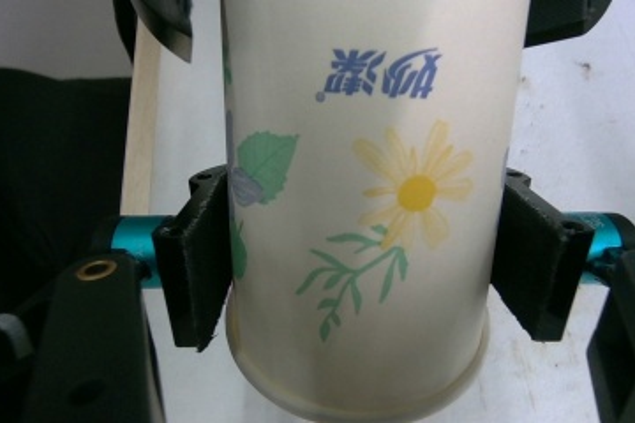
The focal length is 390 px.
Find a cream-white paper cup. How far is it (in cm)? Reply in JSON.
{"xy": [373, 83], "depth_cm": 6.4}
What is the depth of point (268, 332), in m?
0.084
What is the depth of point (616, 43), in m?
0.256
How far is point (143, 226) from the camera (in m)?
0.081
